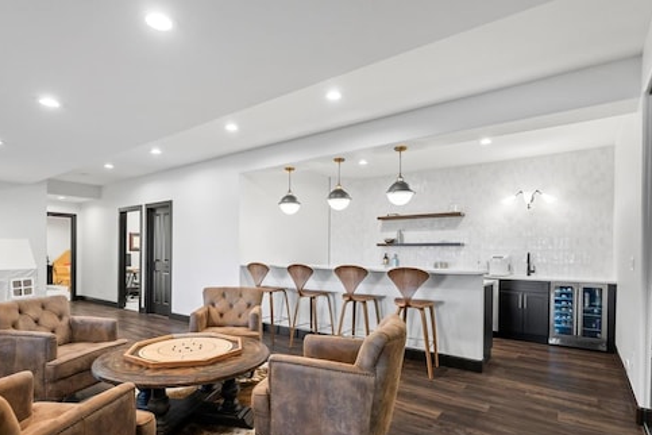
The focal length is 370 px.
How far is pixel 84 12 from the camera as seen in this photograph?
6.41ft

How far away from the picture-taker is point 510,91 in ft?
11.9

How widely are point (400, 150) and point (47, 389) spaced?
4107 mm

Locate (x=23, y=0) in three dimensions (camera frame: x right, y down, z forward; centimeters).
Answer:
(-149, -106, 185)

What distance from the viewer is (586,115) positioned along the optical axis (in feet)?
11.3

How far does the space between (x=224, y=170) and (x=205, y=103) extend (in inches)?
115

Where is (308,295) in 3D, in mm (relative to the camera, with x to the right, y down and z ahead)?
(-240, 1033, 4856)

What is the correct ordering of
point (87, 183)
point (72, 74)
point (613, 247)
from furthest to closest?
1. point (87, 183)
2. point (613, 247)
3. point (72, 74)

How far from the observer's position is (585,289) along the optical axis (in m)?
5.14

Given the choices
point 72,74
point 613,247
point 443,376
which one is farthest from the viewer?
point 613,247

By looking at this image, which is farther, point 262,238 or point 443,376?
point 262,238

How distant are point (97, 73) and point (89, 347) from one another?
225 centimetres

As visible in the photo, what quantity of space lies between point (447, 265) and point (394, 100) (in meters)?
3.77

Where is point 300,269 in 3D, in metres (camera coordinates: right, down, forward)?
(-0.34, 0.69, 4.85)

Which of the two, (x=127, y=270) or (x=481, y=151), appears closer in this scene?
(x=481, y=151)

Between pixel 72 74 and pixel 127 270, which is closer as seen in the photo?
pixel 72 74

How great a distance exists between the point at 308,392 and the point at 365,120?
3.23m

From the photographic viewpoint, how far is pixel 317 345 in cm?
266

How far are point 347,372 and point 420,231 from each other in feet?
17.5

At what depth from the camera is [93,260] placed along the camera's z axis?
849cm

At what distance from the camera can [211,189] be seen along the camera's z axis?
6.21 meters

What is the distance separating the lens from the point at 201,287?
245 inches

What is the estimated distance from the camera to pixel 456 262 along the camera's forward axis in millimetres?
6639
